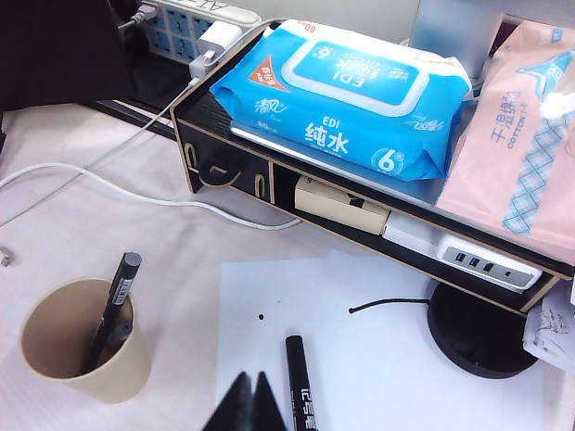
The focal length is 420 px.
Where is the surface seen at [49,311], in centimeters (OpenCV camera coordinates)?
(-17.2, 7.0, 31.0)

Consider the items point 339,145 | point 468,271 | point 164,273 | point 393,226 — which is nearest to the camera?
point 339,145

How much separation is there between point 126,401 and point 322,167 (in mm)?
251

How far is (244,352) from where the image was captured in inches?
14.71

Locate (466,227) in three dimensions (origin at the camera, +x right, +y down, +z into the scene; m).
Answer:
(0.138, 0.009, 0.325)

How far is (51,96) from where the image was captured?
510 mm

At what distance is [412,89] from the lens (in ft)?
1.127

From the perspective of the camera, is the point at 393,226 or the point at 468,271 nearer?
the point at 468,271

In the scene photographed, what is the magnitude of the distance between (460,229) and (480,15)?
188mm

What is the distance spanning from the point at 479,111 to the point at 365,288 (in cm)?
19.5

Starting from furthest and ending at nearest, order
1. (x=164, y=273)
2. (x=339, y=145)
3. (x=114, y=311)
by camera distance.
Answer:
(x=164, y=273)
(x=339, y=145)
(x=114, y=311)

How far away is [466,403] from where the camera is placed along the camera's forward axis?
349mm

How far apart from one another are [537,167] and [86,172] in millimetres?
460

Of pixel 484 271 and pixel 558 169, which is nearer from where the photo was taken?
pixel 558 169

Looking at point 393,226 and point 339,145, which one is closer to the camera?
point 339,145

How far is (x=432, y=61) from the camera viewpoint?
366 mm

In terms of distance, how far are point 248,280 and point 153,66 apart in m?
0.389

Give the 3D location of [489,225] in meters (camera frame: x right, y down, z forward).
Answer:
(0.140, 0.007, 0.292)

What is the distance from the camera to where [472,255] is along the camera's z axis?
0.337 m

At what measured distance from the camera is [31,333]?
0.965 ft

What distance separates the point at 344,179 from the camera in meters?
0.356

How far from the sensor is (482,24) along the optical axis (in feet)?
1.195

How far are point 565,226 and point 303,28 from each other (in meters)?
0.275
